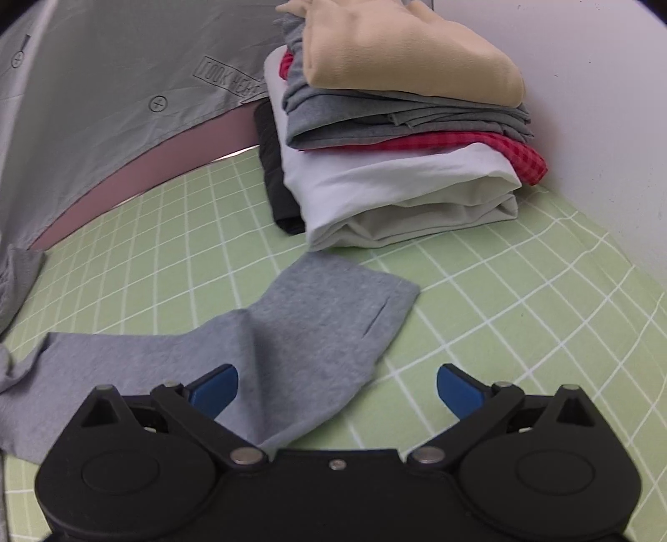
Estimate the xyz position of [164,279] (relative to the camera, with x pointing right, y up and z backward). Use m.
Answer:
(-0.162, 0.008, -0.252)

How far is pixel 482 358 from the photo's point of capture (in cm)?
17.3

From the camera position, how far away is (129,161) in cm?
36.7

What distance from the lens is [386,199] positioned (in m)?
0.20

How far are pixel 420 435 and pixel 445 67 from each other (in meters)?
0.23

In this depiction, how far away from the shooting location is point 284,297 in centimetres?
22.0

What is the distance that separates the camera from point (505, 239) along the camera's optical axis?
24.1 cm

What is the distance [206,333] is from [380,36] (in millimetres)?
223

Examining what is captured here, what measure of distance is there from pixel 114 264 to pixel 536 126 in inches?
19.76

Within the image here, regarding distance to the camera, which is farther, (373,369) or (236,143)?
(236,143)

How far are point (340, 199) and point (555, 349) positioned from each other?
0.18m

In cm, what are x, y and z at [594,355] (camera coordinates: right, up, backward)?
(17.6, -4.7, -15.7)

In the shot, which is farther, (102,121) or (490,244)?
(102,121)

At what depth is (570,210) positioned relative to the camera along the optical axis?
25.8 centimetres

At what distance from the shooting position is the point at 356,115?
0.612ft

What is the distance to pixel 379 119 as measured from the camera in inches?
7.74

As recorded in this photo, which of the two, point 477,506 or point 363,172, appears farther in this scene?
point 363,172
